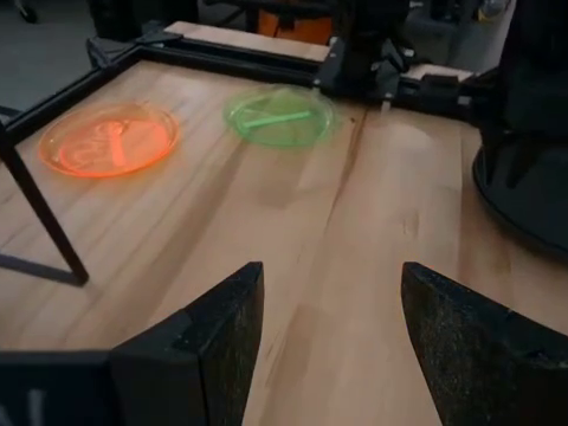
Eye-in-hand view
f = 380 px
- Ranking the spot at pixel <39, 231> and the spot at pixel <378, 60> by distance from the camera, which comes out farther?
- The spot at pixel <378, 60>.
- From the camera's point of view, how much farther is the spot at pixel <415, 111> than the spot at pixel <491, 206>?
- 178 mm.
- From the camera's point of view, is the spot at pixel <299, 101> or the spot at pixel <56, 243> farther away?
- The spot at pixel <299, 101>.
- What is the distance between the camera and the spot at pixel <334, 296>?
- 334 mm.
